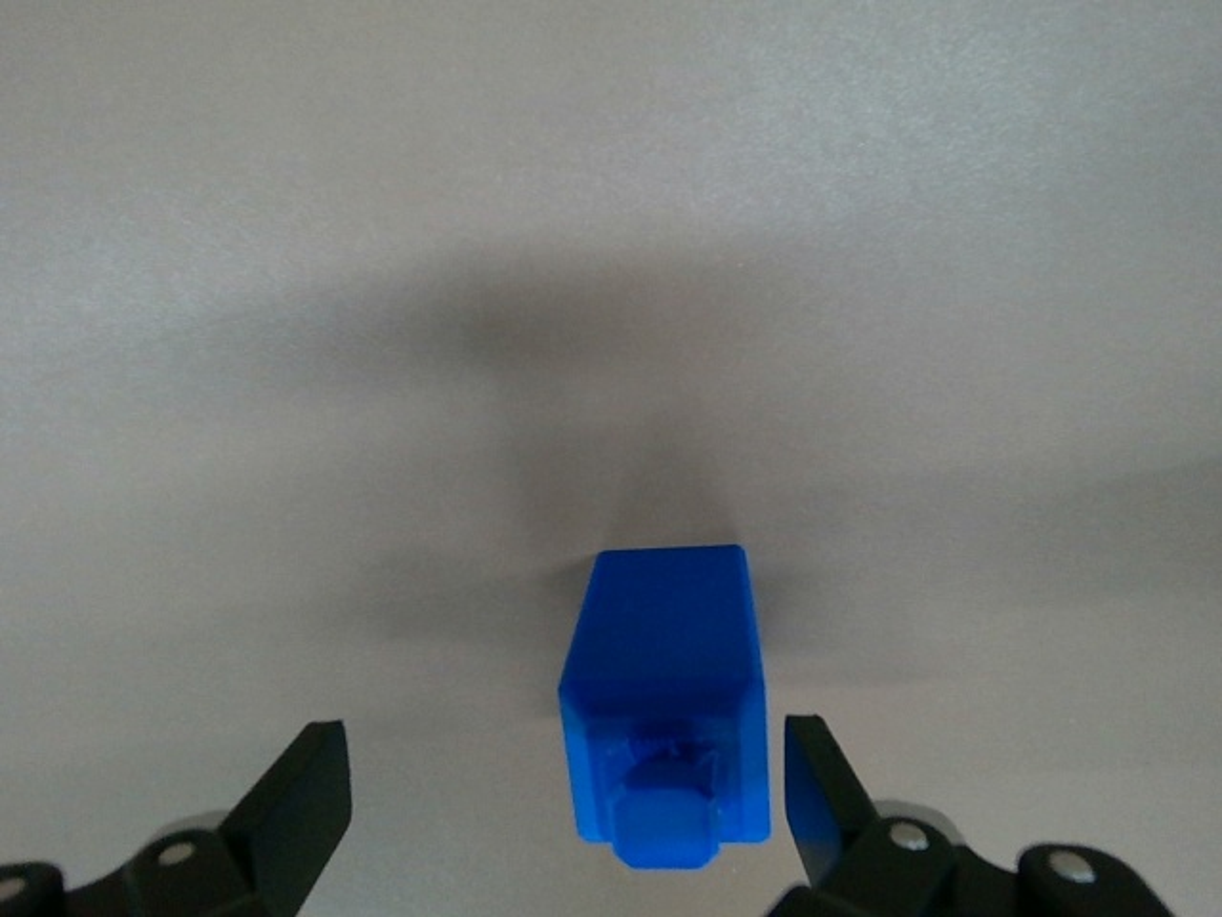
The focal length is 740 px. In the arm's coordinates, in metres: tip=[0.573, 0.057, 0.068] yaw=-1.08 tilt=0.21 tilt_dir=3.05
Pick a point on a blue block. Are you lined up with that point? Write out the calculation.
Blue block: pixel (667, 719)
Where the gripper would land: (580, 688)
Offset right in the picture ≈ 0.020 m
Offset up in the picture ≈ -0.001 m
Picture right, in the arm's axes = (cos(yaw), sin(yaw)) = (cos(-1.08), sin(-1.08)) = (0.471, -0.882)
Picture up, in the arm's axes = (-sin(yaw), cos(yaw)) = (0.882, 0.471)
Move = offset right × picture right + offset up × picture up = 0.020 × (0.471, -0.882) + (-0.001) × (0.882, 0.471) = (0.009, -0.018) m
Goal = tip + move = (0.573, 0.057) + (0.009, -0.018) = (0.582, 0.039) m
Length of the move = √(0.009² + (-0.018)²) = 0.02012 m
Lined up (within 0.02 m)? 0.02012 ≥ 0.02, so no
